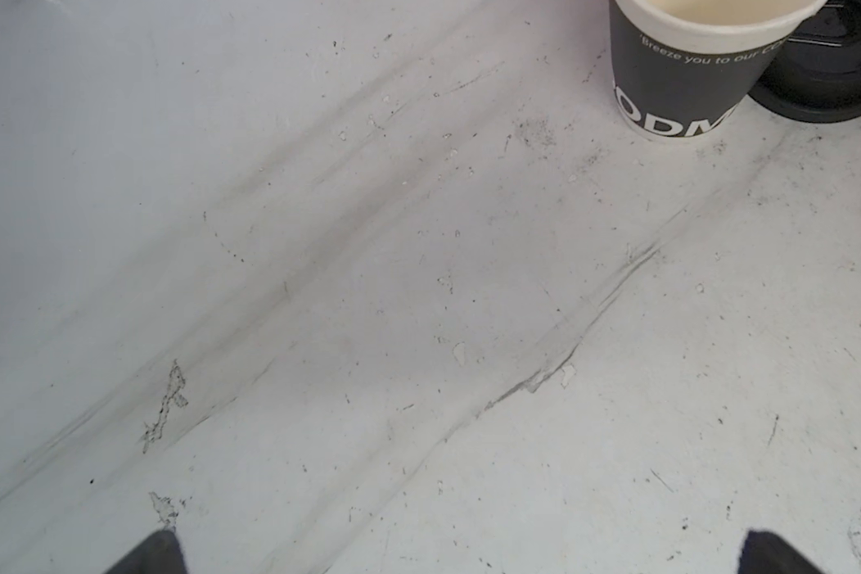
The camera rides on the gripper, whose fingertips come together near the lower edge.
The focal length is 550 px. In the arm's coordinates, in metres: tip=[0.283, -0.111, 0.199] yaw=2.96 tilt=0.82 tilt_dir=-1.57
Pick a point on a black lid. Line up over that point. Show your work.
Black lid: pixel (839, 65)
Going straight down, the gripper lands at: (537, 496)
Gap right in the picture ≈ 0.160 m
Gap up in the picture ≈ 0.186 m
Picture right, in the arm's axes = (cos(yaw), sin(yaw)) = (cos(2.96), sin(2.96)) = (-0.984, 0.181)
Picture up, in the arm's axes = (-sin(yaw), cos(yaw)) = (-0.181, -0.984)
Move = gap right × picture right + gap up × picture up = 0.160 × (-0.984, 0.181) + 0.186 × (-0.181, -0.984) = (-0.191, -0.154) m
New position = tip + move = (0.283, -0.111) + (-0.191, -0.154) = (0.092, -0.265) m
Distance to move = √((-0.191)² + (-0.154)²) = 0.245 m
Lined up already (within 0.02 m)? 0.245 ≥ 0.02, so no
